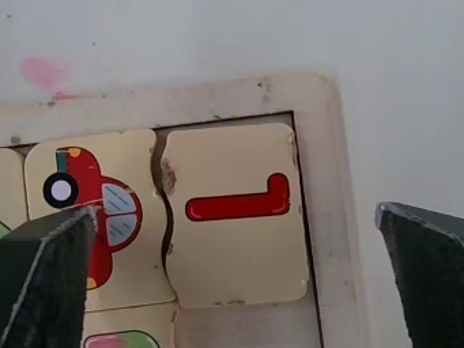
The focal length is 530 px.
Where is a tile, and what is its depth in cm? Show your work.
Pixel: (232, 177)
Opposite edges: (228, 126), (240, 304)
Size in pixels = sqrt((240 - 228)**2 + (304 - 126)**2) = 178 px
Real size ~ 3.5 cm
Distance from the camera = focal length * real size / size in pixels = 530 * 3.5 / 178 = 10.4 cm
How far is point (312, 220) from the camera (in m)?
0.106
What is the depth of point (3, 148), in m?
0.109
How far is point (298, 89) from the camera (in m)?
0.108
